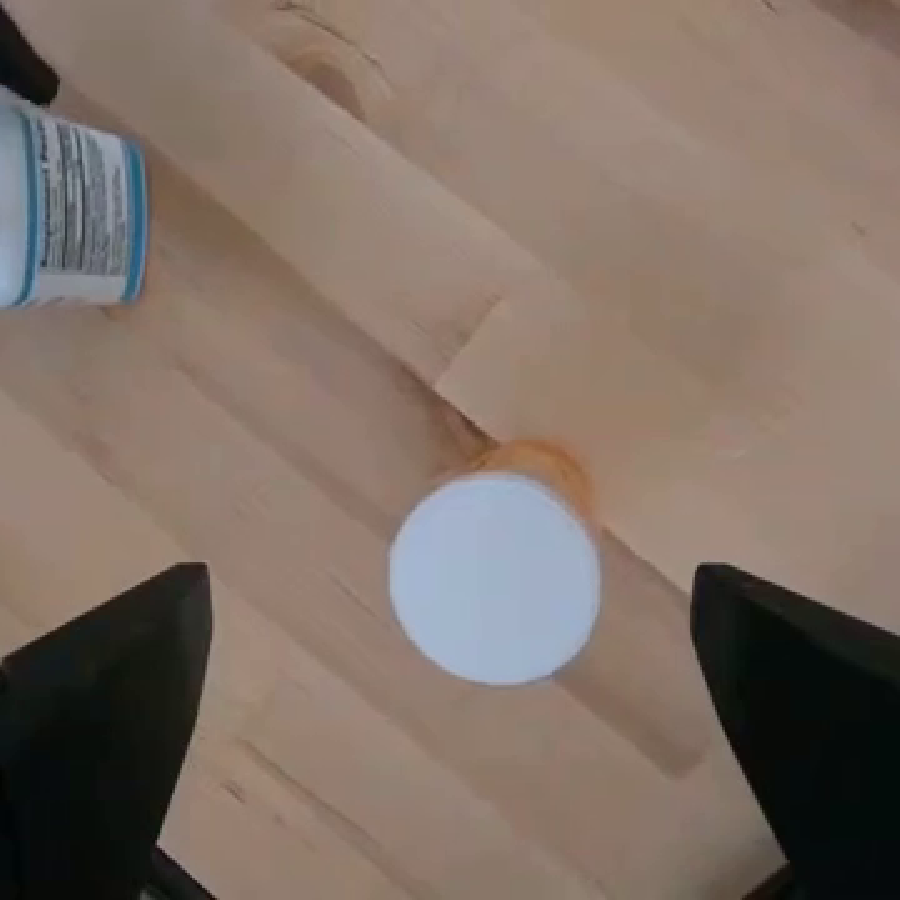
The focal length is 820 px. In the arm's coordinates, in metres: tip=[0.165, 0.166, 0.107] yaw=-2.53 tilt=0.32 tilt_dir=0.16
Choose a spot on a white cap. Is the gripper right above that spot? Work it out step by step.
White cap: pixel (496, 576)
Going straight down, the gripper lands at: (521, 486)
Offset right in the image ≈ -0.005 m
Offset up in the image ≈ -0.019 m
Image right, in the arm's axes = (cos(yaw), sin(yaw)) = (cos(-2.53), sin(-2.53)) = (-0.819, -0.574)
Image up, in the arm's axes = (-sin(yaw), cos(yaw)) = (0.574, -0.819)
Move = offset right × image right + offset up × image up = -0.005 × (-0.819, -0.574) + (-0.019) × (0.574, -0.819) = (-0.007, 0.018) m
Goal = tip + move = (0.165, 0.166) + (-0.007, 0.018) = (0.158, 0.184) m
Length of the move = √((-0.007)² + 0.018²) = 0.019 m
Lined up (within 0.02 m)? 0.019 < 0.02, so yes
